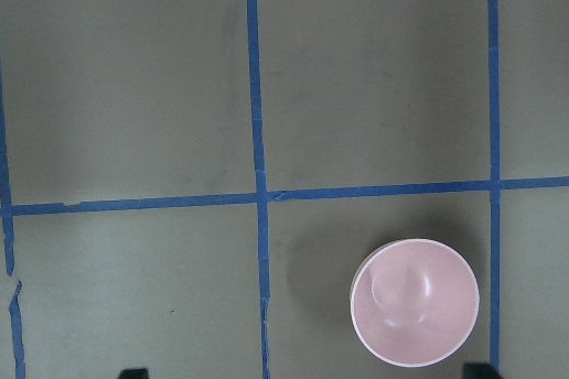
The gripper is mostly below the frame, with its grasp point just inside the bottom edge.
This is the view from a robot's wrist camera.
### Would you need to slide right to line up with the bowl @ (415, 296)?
Yep

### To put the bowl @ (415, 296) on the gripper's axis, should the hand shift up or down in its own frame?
down

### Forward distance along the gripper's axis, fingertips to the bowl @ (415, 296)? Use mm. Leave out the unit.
350

